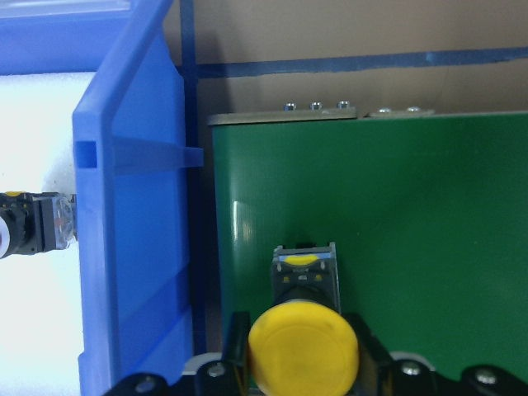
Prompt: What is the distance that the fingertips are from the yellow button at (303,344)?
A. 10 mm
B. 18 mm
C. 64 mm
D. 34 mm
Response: D

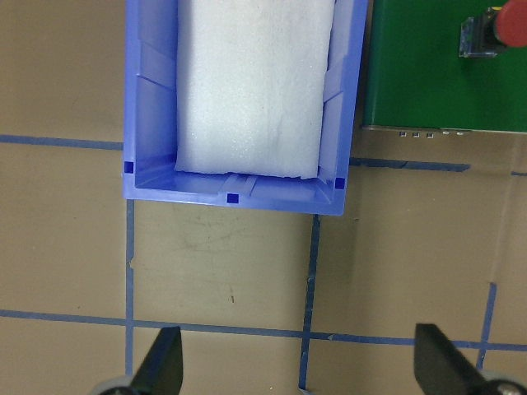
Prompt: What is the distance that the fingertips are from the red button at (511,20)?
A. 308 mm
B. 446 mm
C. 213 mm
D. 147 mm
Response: A

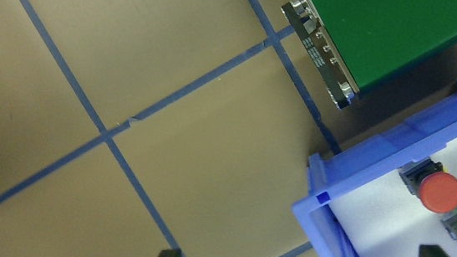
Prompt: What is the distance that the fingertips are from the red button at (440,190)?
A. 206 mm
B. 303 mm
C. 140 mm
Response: B

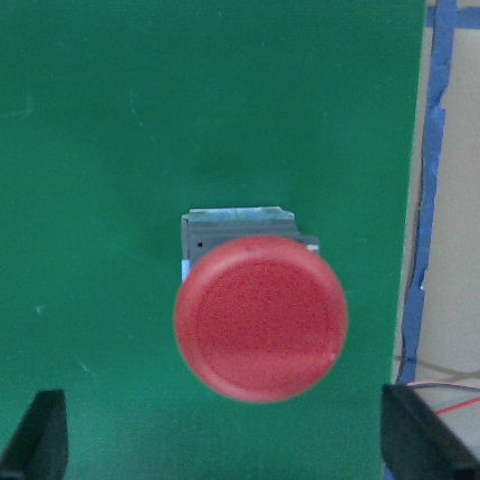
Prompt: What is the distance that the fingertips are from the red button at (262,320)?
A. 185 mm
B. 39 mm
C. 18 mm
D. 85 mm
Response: B

